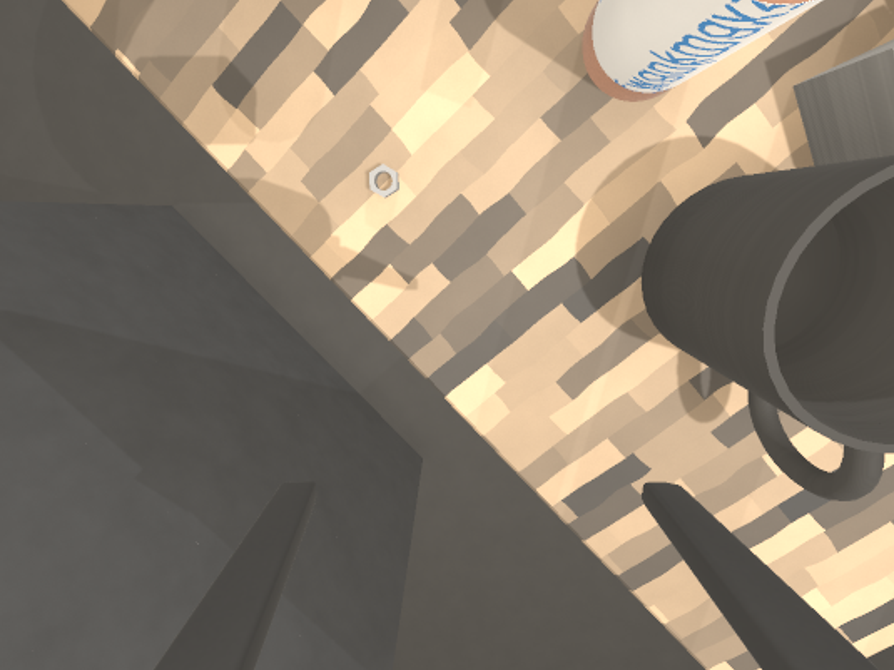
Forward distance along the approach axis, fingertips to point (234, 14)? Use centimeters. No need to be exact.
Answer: 15 cm
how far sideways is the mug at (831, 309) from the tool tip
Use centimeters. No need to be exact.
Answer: right by 17 cm
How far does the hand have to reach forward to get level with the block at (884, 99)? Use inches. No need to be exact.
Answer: 4 in
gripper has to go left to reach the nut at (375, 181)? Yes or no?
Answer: yes
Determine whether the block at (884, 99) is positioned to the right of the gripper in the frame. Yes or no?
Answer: yes
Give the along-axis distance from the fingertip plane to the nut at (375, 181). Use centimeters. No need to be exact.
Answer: 14 cm
